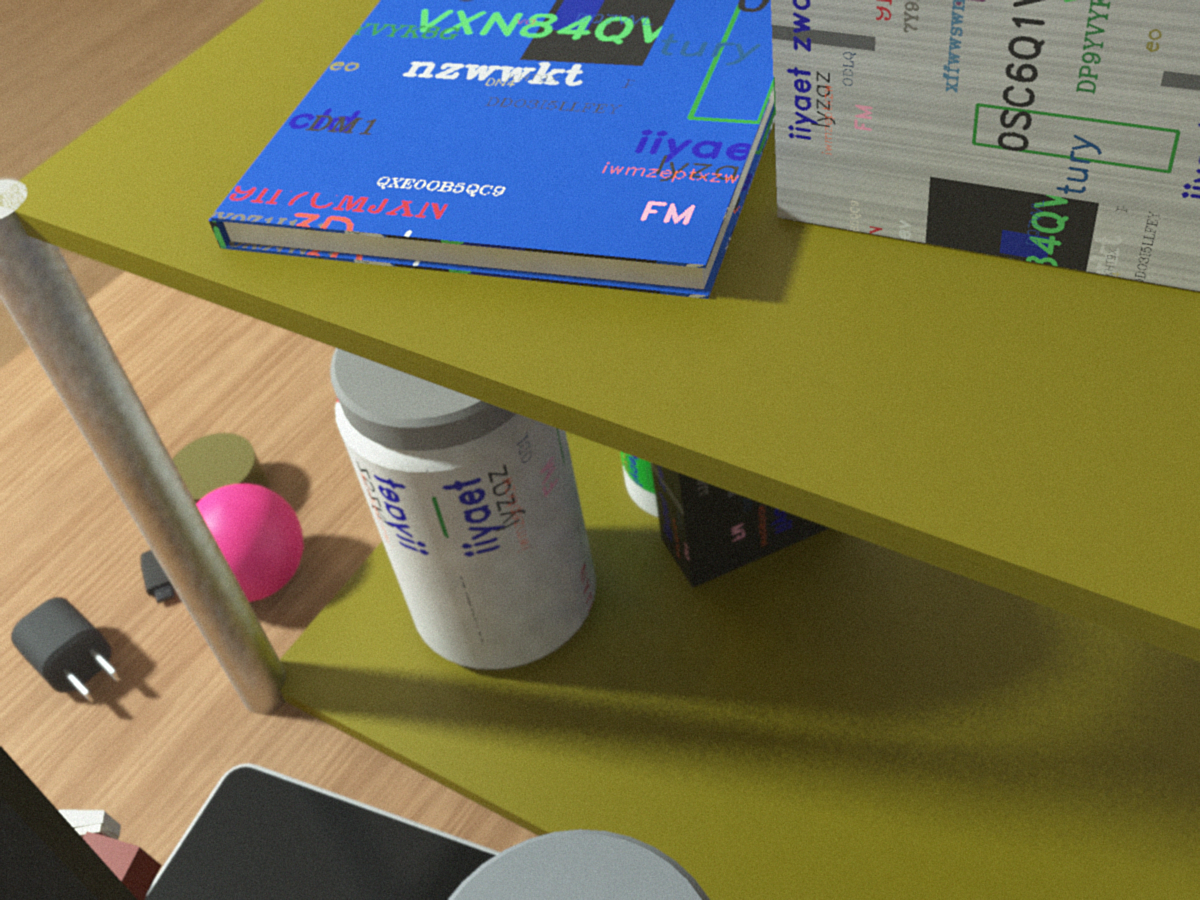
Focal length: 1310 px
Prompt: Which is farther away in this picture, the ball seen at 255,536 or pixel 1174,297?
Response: The ball seen at 255,536

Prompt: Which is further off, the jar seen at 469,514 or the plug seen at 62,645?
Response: The plug

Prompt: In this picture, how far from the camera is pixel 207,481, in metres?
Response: 0.592 m

